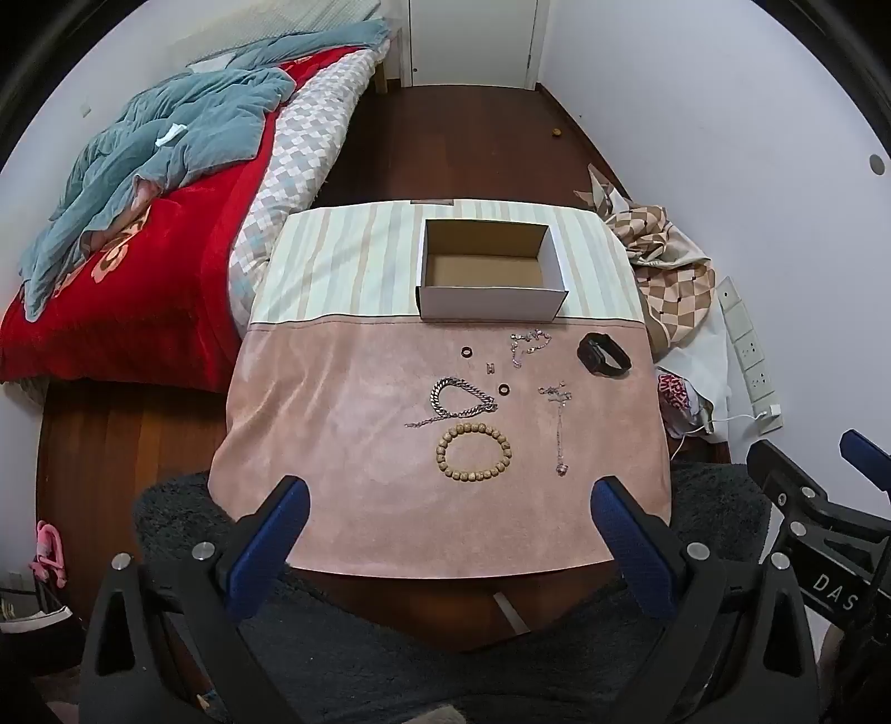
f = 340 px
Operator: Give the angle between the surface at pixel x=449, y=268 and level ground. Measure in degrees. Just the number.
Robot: 1
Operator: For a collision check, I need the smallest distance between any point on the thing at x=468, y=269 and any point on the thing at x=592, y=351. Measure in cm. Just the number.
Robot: 4.6
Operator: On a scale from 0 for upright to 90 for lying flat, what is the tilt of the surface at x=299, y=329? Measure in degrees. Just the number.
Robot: 90
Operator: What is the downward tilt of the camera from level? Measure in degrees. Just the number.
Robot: 65
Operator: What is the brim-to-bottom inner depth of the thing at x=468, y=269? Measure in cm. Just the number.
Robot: 6.6
